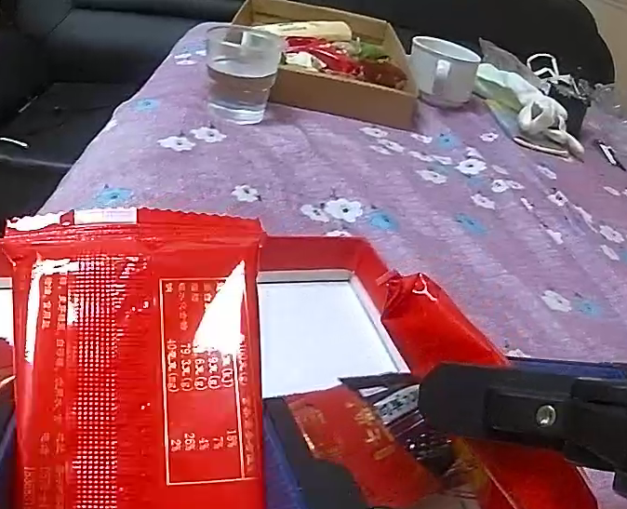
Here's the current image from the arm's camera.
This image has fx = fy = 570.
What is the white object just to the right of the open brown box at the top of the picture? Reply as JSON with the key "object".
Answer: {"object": "mug"}
The point at [549, 64] is further than the purple flowered cloth located at [490, 232] by how much (cm)? Round it. Number only.
Answer: 117
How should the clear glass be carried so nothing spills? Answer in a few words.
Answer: Keep it upright and level.
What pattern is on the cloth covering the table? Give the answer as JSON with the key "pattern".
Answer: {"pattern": "white and blue flowers"}
how far away is the purple flowered cloth located at [490, 232] from the point at [549, 64]
Use cm. Round it. Number only.
Answer: 143
